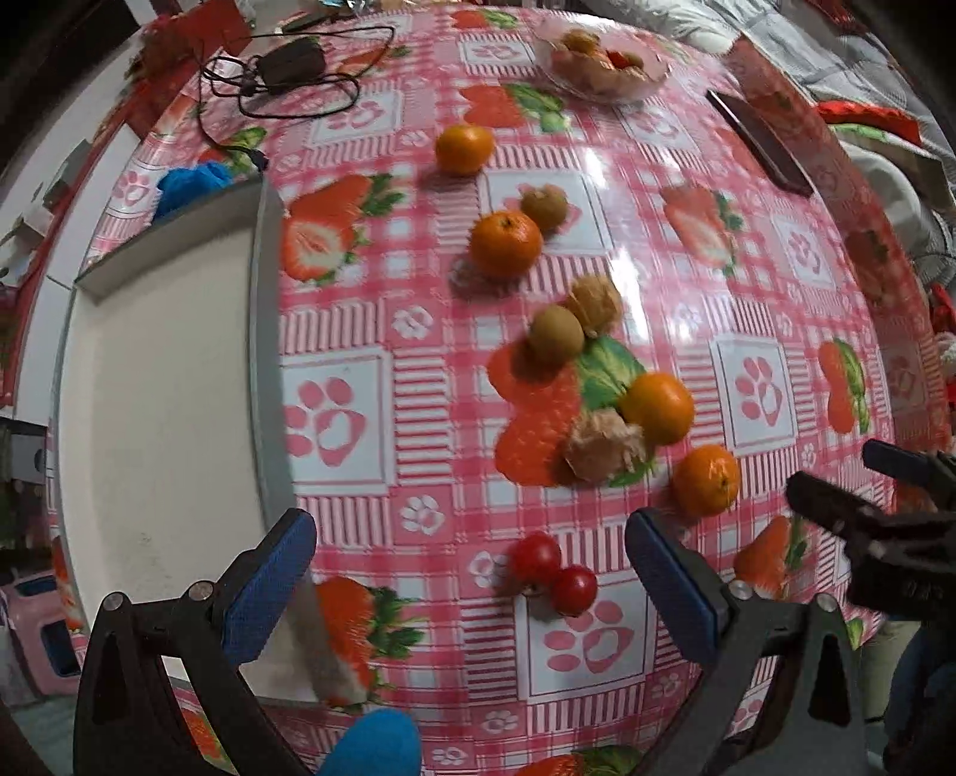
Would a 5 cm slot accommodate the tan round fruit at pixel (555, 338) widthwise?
yes
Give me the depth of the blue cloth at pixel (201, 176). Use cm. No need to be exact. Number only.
17
